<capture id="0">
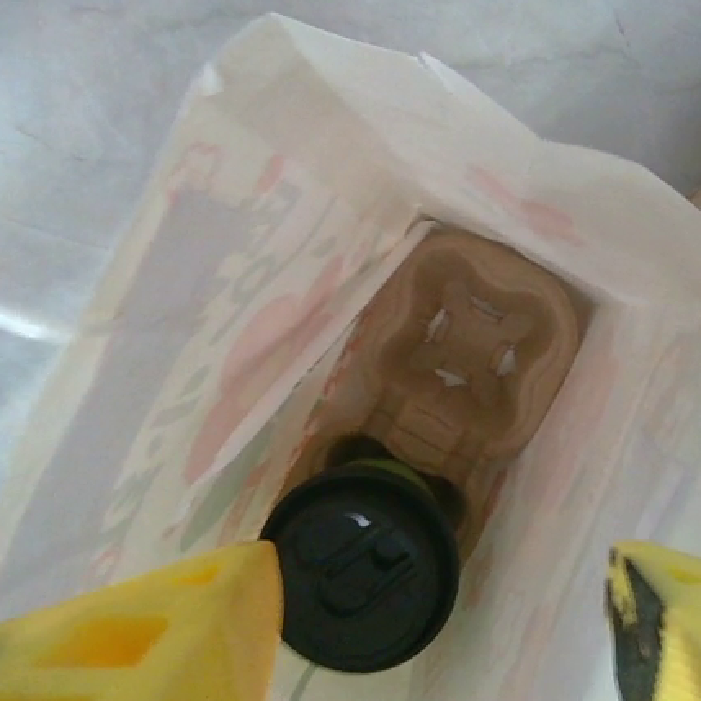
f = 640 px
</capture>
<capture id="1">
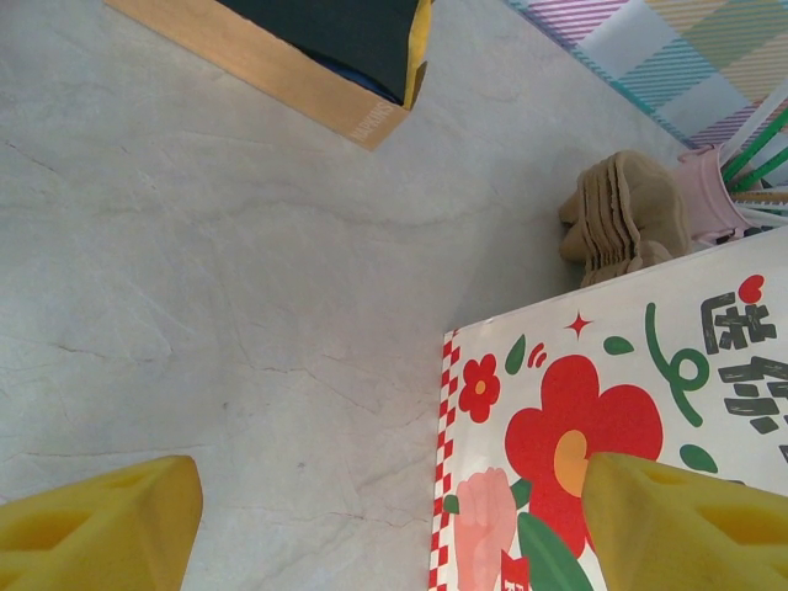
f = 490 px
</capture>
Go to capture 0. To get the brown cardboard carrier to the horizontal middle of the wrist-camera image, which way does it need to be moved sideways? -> left
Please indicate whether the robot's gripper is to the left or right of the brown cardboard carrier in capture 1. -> right
